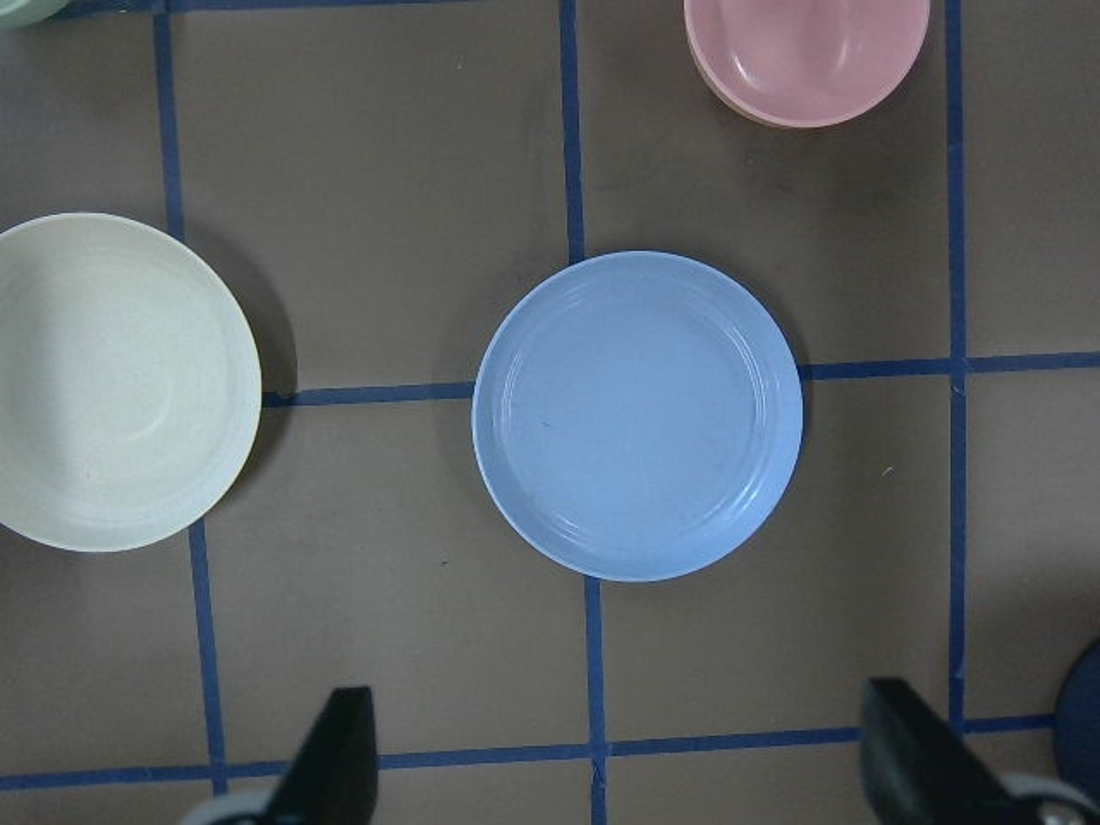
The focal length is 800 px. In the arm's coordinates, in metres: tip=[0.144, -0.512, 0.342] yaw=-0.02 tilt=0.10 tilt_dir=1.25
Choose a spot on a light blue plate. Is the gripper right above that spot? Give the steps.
Light blue plate: at (640, 394)
Where the gripper would land: (559, 494)
Gap right in the picture ≈ 0.052 m
Gap up in the picture ≈ 0.062 m
Picture right, in the arm's axes = (cos(yaw), sin(yaw)) = (cos(-0.02), sin(-0.02)) = (1.000, -0.020)
Picture up, in the arm's axes = (-sin(yaw), cos(yaw)) = (0.020, 1.000)
Move = gap right · picture right + gap up · picture up = 0.052 · (1.000, -0.020) + 0.062 · (0.020, 1.000) = (0.053, 0.061) m
New position = tip + move = (0.144, -0.512) + (0.053, 0.061) = (0.197, -0.451) m
Length of the move = √(0.053² + 0.061²) = 0.081 m
Lined up (within 0.02 m)? 0.081 ≥ 0.02, so no
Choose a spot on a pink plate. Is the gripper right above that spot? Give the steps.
Pink plate: at (784, 61)
Where the gripper would land: (559, 494)
Gap right in the picture ≈ 0.141 m
Gap up in the picture ≈ 0.262 m
Picture right, in the arm's axes = (cos(yaw), sin(yaw)) = (cos(-0.02), sin(-0.02)) = (1.000, -0.020)
Picture up, in the arm's axes = (-sin(yaw), cos(yaw)) = (0.020, 1.000)
Move = gap right · picture right + gap up · picture up = 0.141 · (1.000, -0.020) + 0.262 · (0.020, 1.000) = (0.146, 0.259) m
New position = tip + move = (0.144, -0.512) + (0.146, 0.259) = (0.290, -0.253) m
Length of the move = √(0.146² + 0.259²) = 0.297 m
Lined up (within 0.02 m)? 0.297 ≥ 0.02, so no
